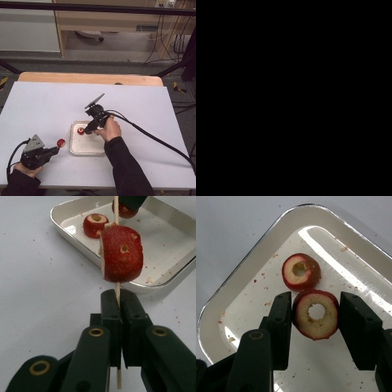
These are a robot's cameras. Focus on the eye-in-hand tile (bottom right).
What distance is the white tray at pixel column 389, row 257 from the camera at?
The camera is 112 millimeters from the white tray at pixel column 389, row 257.
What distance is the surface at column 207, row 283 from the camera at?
The camera is 177 millimeters from the surface at column 207, row 283.
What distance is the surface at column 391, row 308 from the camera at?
The camera is 123 millimeters from the surface at column 391, row 308.
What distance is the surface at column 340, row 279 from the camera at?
The camera is 136 millimeters from the surface at column 340, row 279.
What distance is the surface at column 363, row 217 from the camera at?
The camera is 138 millimeters from the surface at column 363, row 217.
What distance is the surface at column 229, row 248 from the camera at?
The camera is 173 millimeters from the surface at column 229, row 248.
